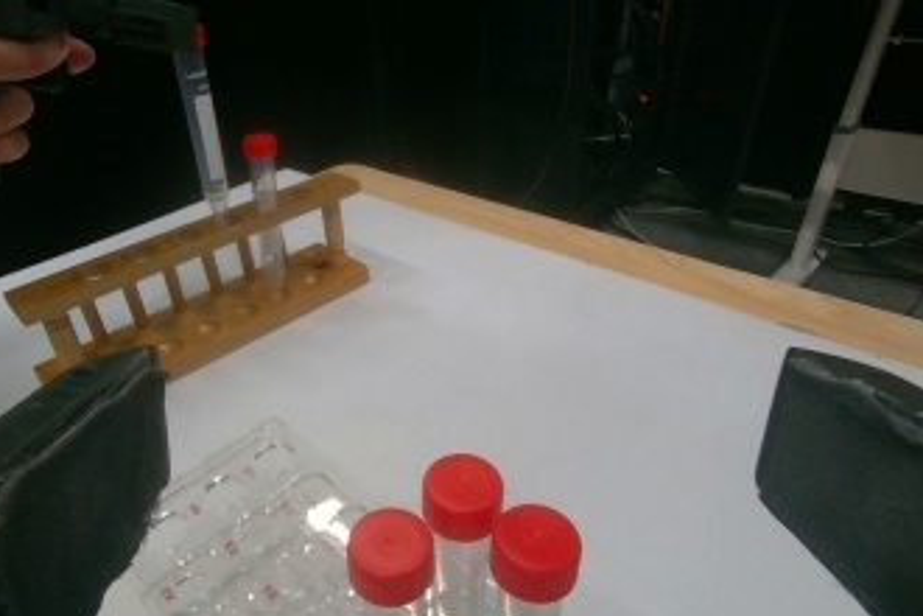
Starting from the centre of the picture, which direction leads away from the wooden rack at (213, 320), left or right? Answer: right
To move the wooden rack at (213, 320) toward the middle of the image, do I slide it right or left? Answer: right
